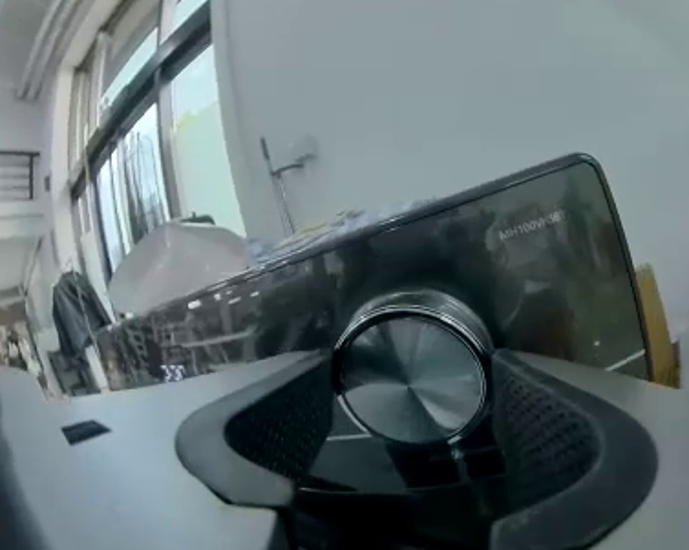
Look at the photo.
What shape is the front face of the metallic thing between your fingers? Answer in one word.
Round
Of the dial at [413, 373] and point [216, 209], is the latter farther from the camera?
Yep.
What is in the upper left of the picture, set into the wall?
It is a large window with dark frames.
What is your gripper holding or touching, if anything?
My gripper's fingers are around a shiny metallic knob.
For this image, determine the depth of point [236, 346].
162mm.
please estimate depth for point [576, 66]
490mm.
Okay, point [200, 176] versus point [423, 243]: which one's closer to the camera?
Point [423, 243].
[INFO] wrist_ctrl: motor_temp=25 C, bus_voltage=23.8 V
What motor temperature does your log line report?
The log reports a motor temperature of 25 C.
